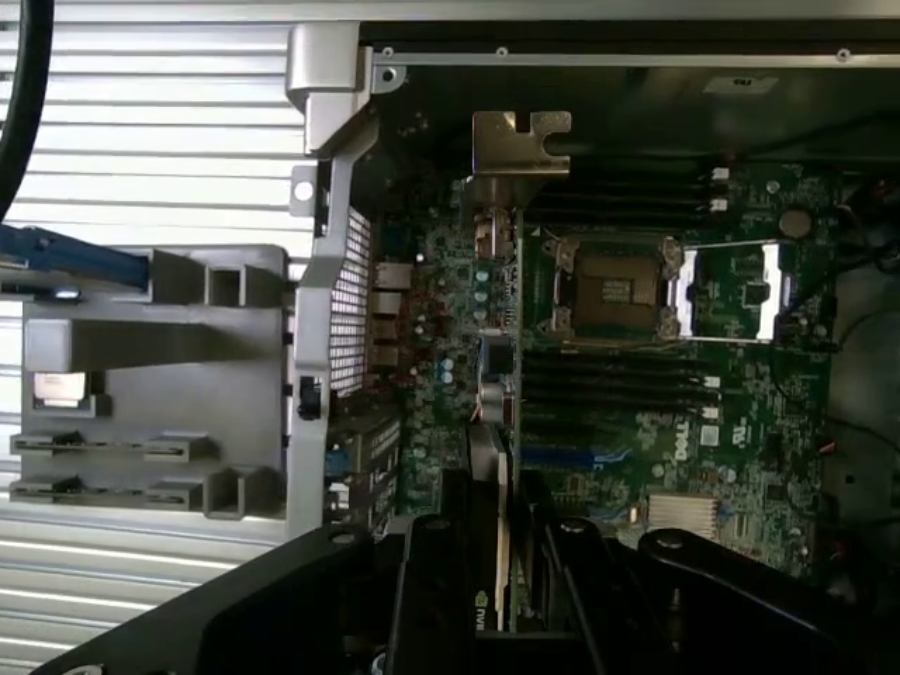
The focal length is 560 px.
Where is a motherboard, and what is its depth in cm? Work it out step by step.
Location: (670, 386)
Opposite edges: (399, 349), (829, 371)
Apparent size = sqrt((829 - 399)^2 + (371 - 349)^2) = 431 px
Actual size: about 28.6 cm
Depth = focal length * actual size / apparent size = 560 * 28.6 / 431 = 37.2 cm
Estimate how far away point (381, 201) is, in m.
0.36
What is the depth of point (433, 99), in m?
0.29
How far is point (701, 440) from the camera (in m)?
0.37
